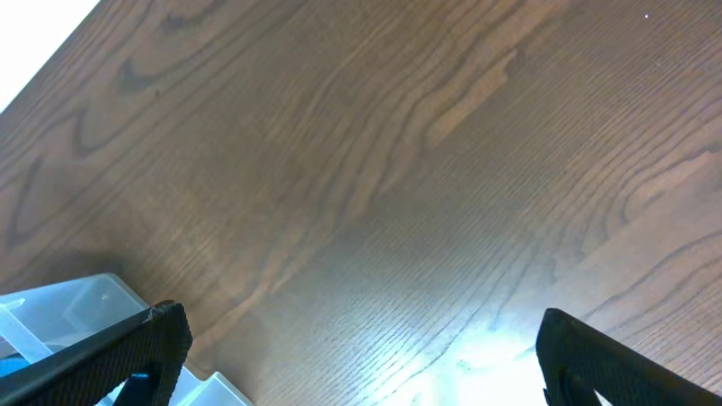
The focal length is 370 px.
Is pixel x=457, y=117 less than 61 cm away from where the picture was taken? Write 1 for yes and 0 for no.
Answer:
1
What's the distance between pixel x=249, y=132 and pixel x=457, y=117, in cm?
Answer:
20.9
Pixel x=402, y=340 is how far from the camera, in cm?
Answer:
37.6
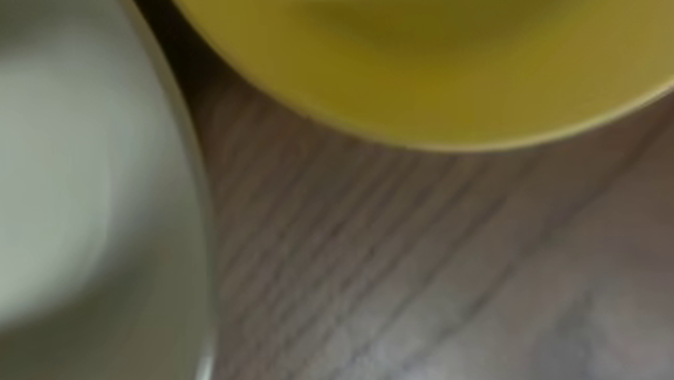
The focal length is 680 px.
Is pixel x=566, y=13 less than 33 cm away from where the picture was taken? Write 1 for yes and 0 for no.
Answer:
1
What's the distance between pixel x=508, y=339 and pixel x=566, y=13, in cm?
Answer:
8.0
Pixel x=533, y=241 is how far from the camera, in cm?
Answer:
17.5
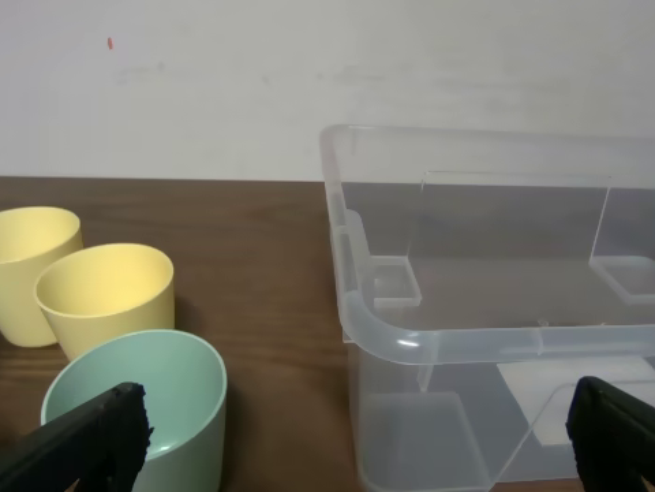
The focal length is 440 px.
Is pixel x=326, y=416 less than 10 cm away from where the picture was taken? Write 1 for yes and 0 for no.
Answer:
0
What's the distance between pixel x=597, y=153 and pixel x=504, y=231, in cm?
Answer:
10.8
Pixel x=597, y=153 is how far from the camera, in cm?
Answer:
39.5
